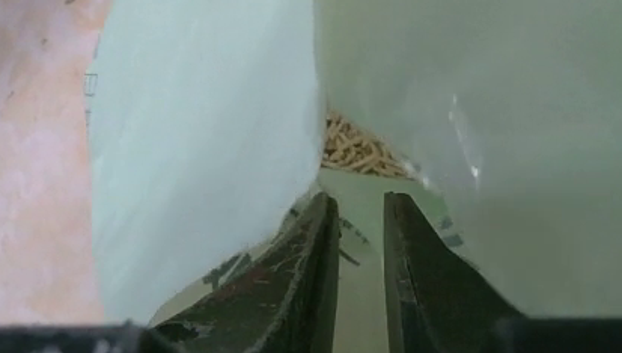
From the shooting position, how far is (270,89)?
0.163 m

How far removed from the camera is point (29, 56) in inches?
15.04

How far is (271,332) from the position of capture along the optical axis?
7.5cm

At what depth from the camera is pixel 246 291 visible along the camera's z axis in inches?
3.61

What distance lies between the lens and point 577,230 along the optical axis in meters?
0.164

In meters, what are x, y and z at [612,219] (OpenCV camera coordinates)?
(0.078, 0.011, 0.164)

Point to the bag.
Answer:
(526, 21)

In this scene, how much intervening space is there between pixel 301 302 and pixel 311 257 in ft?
0.047

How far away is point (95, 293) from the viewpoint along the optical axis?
0.335 meters

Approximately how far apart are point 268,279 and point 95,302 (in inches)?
10.24

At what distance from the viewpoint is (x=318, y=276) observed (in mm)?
106

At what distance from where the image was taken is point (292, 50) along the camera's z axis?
0.526 ft

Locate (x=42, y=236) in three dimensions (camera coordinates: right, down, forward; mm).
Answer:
(-136, 30, 353)
